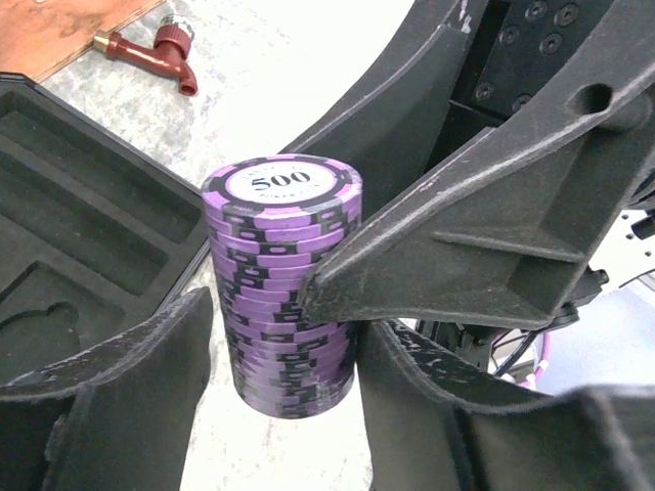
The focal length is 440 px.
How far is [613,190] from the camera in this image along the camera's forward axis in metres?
0.120

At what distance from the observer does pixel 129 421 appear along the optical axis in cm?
7.6

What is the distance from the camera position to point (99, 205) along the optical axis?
1.007ft

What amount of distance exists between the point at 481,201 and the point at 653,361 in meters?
0.715

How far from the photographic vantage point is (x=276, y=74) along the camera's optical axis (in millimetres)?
565

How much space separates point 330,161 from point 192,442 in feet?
0.890

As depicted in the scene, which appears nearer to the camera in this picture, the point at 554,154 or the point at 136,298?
the point at 554,154

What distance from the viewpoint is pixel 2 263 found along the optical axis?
0.258 m

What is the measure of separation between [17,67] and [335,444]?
43.2cm

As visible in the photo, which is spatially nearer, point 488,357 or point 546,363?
point 488,357

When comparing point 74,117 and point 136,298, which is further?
point 74,117

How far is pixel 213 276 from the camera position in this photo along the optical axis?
1.252 feet

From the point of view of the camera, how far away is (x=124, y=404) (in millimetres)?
74

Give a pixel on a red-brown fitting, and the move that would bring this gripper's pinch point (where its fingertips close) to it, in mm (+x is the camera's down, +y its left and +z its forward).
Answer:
(151, 51), offset (-221, 167, 300)

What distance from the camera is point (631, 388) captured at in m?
0.036

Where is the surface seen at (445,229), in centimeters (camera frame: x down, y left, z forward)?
(-0.4, -2.9, 11.2)

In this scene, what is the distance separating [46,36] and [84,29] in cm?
4.1

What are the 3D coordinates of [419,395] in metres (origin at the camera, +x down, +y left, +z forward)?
(0.023, -0.014, 0.070)
